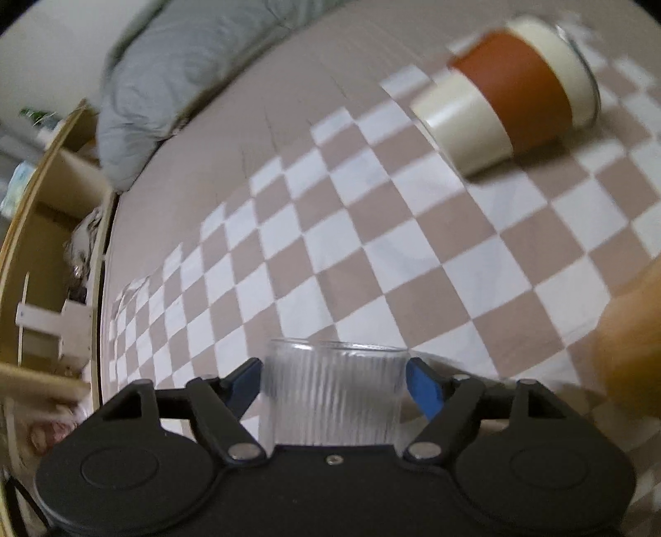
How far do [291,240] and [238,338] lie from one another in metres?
0.091

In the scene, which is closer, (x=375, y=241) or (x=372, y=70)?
(x=375, y=241)

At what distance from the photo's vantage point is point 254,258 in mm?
254

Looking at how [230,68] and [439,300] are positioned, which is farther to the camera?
[230,68]

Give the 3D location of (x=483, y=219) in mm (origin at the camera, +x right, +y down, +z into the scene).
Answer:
(87, -40, 165)

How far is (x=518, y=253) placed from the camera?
0.150 metres

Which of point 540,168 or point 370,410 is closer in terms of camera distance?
point 370,410

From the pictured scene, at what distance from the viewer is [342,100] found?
0.381m

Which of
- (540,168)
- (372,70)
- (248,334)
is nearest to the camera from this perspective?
(540,168)

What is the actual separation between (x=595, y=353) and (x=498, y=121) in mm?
131

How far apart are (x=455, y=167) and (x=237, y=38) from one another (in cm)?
70.3

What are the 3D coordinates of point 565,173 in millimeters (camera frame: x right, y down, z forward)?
(140, -69, 141)

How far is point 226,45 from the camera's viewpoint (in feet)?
1.730

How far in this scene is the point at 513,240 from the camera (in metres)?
0.153

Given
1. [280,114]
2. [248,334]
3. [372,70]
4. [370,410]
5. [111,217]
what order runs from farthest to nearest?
[111,217]
[280,114]
[372,70]
[248,334]
[370,410]

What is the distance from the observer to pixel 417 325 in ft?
0.559

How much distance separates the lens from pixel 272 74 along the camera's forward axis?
0.520 meters

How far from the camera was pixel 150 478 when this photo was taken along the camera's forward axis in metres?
0.040

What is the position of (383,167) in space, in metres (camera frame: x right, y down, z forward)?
(0.033, -0.086, 0.211)

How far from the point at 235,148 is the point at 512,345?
52.0cm

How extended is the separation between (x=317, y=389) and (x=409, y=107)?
219 millimetres

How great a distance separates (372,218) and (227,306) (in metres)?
0.144

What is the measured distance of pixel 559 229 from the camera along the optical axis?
0.455ft
